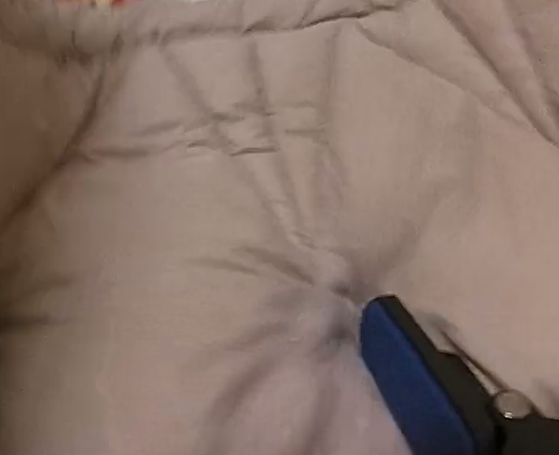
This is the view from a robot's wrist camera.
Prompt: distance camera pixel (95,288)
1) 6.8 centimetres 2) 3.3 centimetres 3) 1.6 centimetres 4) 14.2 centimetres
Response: 4

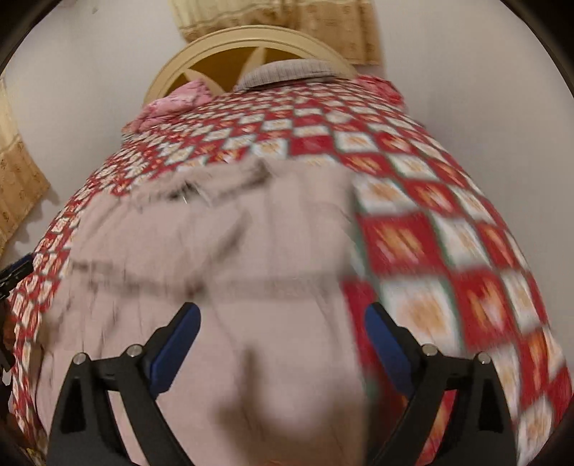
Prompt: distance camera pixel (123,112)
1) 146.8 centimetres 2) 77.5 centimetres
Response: 1

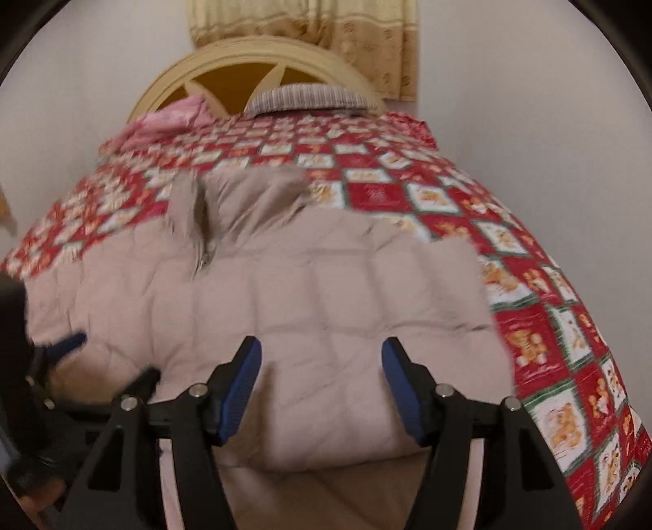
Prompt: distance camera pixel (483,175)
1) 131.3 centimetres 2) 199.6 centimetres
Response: 1

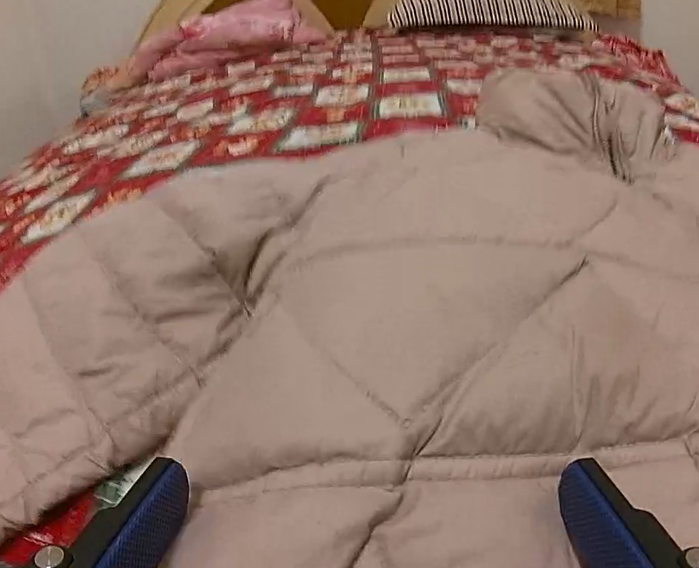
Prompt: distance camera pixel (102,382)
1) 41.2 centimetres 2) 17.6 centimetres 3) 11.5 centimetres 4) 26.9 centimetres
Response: 2

